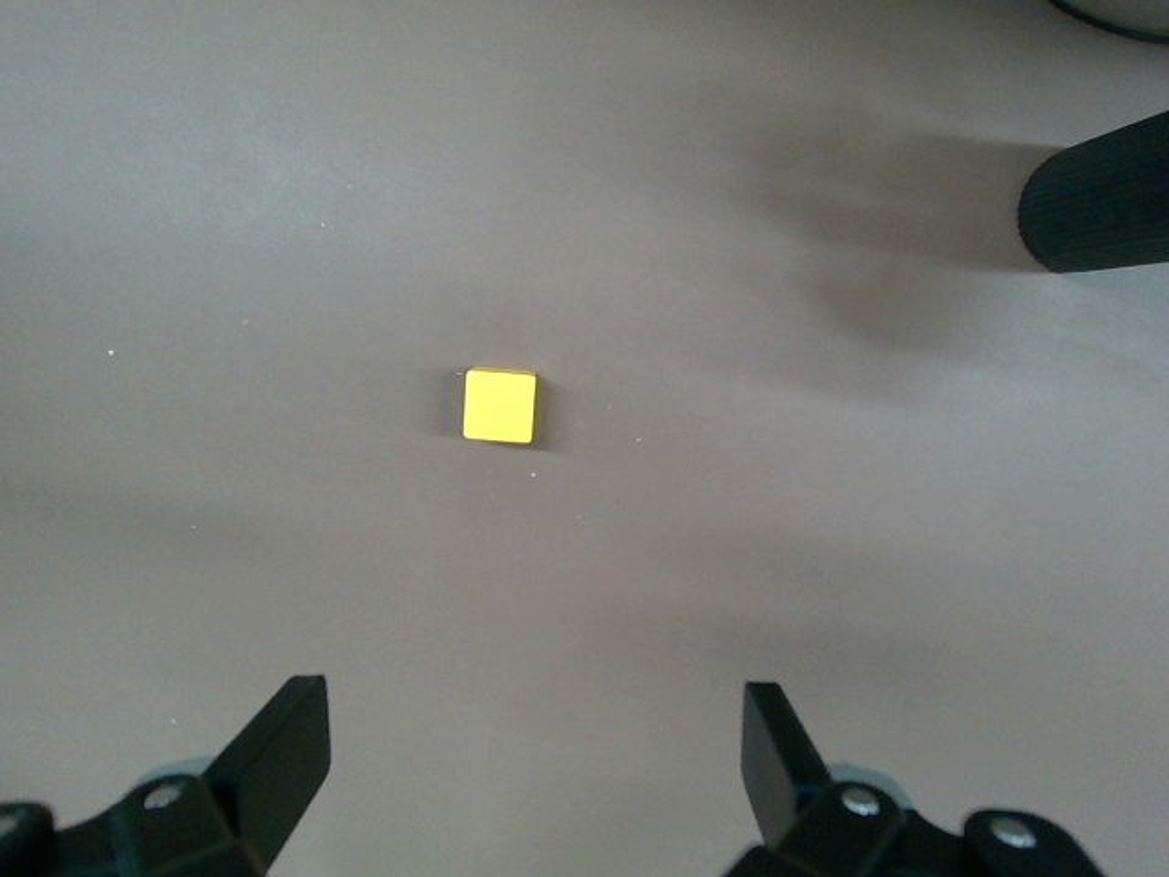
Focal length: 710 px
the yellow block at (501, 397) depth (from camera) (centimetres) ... 50.8
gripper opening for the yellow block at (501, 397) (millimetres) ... 50
